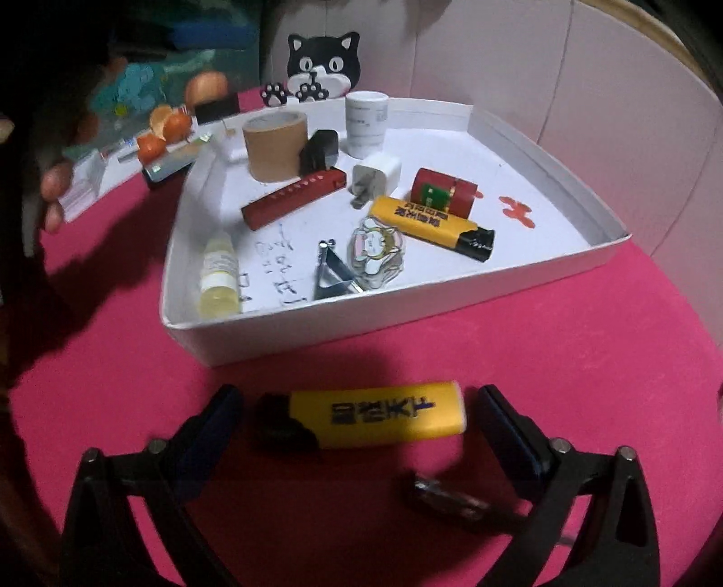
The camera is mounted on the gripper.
[INFO] measured depth of the blue binder clip at x=334, y=277: 11.6 centimeters
[INFO] camera-to-yellow lighter at x=375, y=417 distance: 9.3 centimeters
[INFO] the long red box at x=293, y=198 camera depth: 17.1 centimeters
[INFO] real distance the pink table at x=565, y=361 to the long red box at x=293, y=198: 19.0 centimeters
[INFO] camera-nearest of point x=379, y=531 and the white charger at x=377, y=178: point x=379, y=531
[INFO] the blue binder clip at x=334, y=277 → the red cylinder at x=445, y=192 length: 9.3 centimeters
[INFO] est. distance the yellow lighter at x=375, y=417 to the white charger at x=377, y=178: 14.1 centimeters
